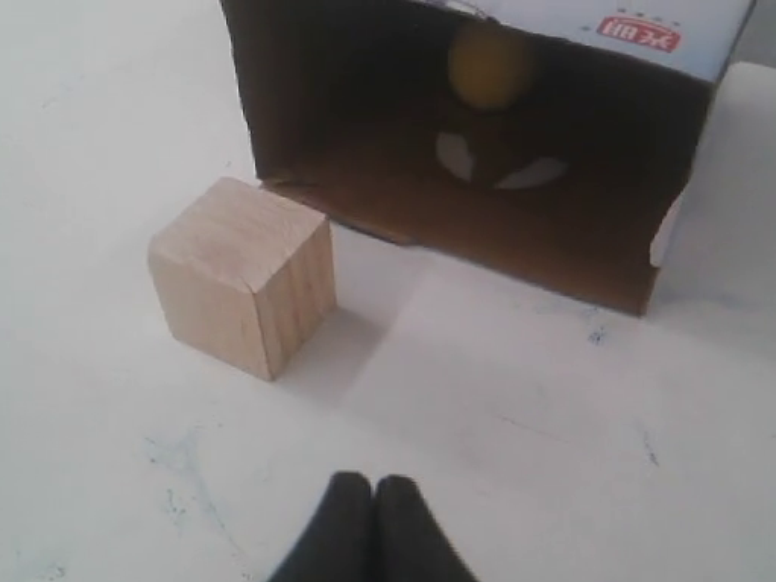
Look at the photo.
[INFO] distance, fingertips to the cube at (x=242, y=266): 9 inches.
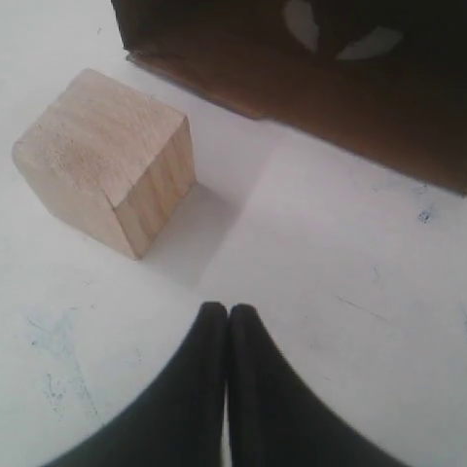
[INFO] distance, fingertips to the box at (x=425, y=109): 10 inches.
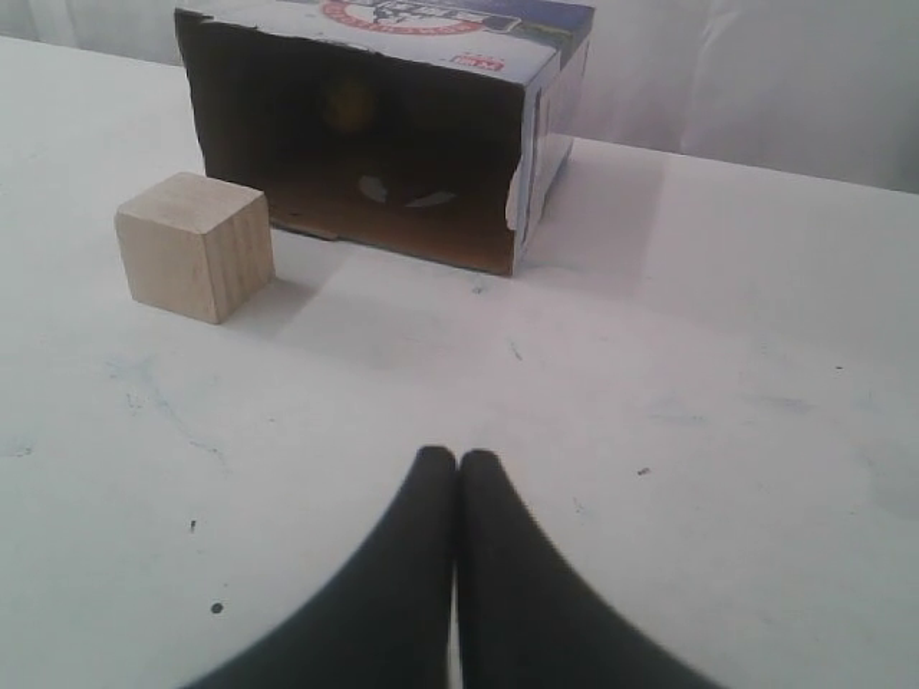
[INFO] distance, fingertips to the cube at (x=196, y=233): 12 inches.
